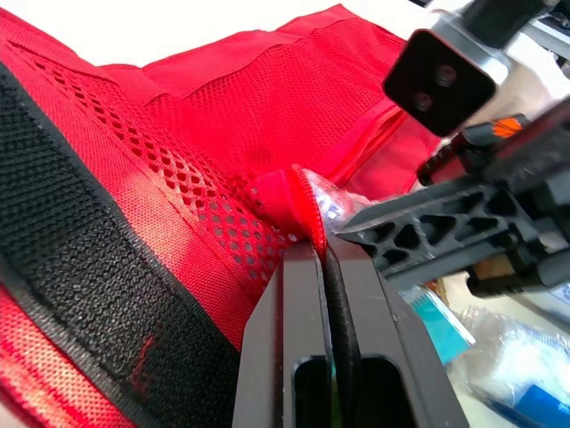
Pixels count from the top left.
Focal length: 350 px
foreground pick, the surface at column 109, row 205 vs the surface at column 437, row 172:
The surface at column 109, row 205
the surface at column 337, row 144 range from camera:
209 millimeters
lens-to-surface at column 336, row 103 distance:
235 millimeters
the surface at column 231, row 105 depth:
187 millimeters
the surface at column 291, row 26 behind the surface at column 151, row 257 (depth):
236 millimeters
